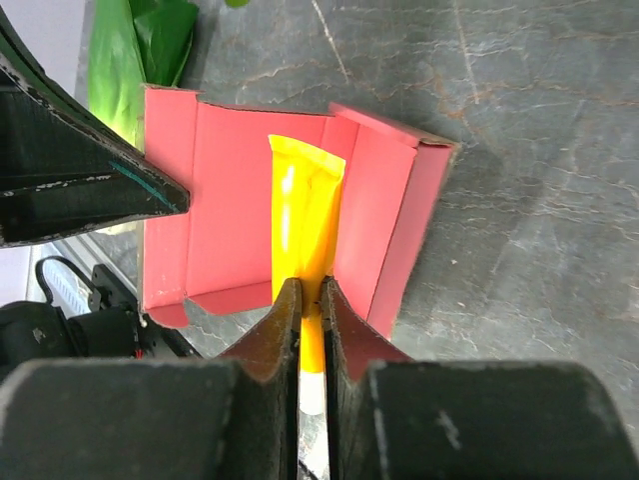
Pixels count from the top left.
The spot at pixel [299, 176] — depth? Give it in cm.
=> 13.8 cm or so.
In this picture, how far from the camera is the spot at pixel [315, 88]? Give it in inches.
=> About 11.1 in from the camera.
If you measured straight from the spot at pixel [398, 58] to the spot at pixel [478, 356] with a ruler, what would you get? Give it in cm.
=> Straight line: 19.0 cm.
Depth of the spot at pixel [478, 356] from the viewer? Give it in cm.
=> Estimated at 23.3 cm.
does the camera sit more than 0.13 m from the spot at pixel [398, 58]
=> Yep
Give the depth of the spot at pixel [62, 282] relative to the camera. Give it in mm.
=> 576 mm or so.
